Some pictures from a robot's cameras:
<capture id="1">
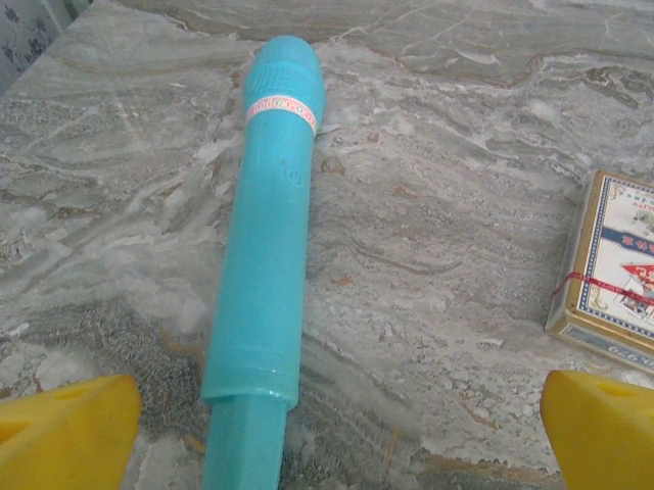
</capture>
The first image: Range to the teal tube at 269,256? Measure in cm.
15.1
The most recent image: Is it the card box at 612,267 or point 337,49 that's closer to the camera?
card box at 612,267
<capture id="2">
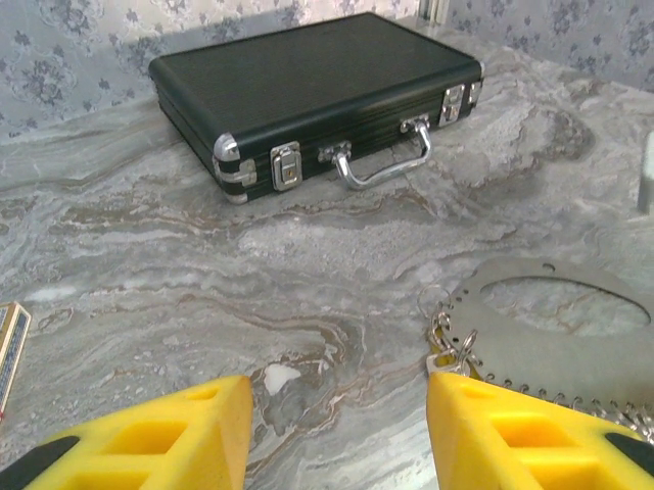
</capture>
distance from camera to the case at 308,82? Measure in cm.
37.3
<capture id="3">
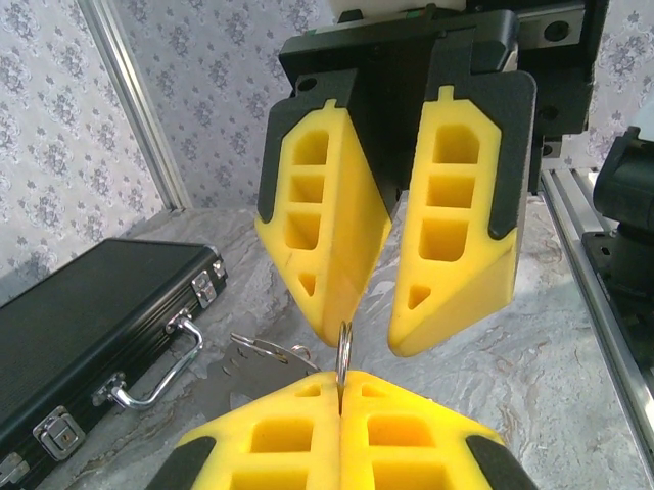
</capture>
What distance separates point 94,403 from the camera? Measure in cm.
35.2
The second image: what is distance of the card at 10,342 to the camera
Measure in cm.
24.2
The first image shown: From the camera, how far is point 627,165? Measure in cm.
21.8
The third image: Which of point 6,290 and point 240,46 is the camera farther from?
point 240,46
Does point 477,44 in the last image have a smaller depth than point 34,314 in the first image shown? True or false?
True
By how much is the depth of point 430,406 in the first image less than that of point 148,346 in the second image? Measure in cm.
11.0
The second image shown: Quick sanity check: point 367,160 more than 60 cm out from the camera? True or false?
False
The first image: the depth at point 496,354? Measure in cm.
15.6
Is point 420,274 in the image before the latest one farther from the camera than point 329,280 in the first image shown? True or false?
True
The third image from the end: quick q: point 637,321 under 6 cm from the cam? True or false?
False
